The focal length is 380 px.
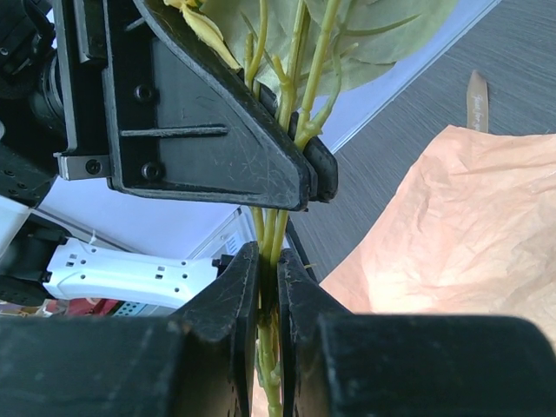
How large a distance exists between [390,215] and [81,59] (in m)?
0.433

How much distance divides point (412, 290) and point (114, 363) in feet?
1.471

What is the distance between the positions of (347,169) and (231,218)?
28.2 cm

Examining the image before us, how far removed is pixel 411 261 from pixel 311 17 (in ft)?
1.293

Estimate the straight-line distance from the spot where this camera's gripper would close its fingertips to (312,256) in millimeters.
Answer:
436

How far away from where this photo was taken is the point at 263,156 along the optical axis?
4.40 inches

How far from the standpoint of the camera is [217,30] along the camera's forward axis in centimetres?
12.8

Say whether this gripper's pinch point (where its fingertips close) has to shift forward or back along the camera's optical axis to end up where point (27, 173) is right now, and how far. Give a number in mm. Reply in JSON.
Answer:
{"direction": "forward", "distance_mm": 95}

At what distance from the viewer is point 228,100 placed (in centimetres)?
11.4

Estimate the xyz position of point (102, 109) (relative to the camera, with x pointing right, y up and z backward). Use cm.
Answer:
(-7.0, 4.0, -15.0)

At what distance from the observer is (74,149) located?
0.470 feet

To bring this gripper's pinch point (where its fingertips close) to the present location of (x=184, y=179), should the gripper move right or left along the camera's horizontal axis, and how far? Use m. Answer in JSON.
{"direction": "left", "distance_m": 0.031}

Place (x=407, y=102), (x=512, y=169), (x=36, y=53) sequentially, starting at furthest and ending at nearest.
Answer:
(x=407, y=102)
(x=512, y=169)
(x=36, y=53)

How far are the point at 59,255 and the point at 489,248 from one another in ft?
1.580

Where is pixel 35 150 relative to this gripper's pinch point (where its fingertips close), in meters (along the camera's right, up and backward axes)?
(-0.150, 0.054, -0.085)

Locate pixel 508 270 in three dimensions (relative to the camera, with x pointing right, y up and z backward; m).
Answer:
(0.232, -0.062, -0.376)

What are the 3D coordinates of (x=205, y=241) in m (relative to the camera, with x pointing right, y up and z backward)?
(-0.157, -0.071, -0.812)

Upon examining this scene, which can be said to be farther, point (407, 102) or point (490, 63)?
point (407, 102)

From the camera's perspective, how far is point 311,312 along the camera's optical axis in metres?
0.081

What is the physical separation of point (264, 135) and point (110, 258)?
0.391 metres

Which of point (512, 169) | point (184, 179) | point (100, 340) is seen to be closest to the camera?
point (100, 340)

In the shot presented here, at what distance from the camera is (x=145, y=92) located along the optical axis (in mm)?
141

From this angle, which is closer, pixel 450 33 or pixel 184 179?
pixel 184 179

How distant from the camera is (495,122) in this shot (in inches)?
18.63

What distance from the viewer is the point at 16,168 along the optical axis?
0.242 meters

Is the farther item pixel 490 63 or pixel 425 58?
pixel 425 58

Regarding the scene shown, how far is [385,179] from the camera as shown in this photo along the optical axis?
1.814 ft
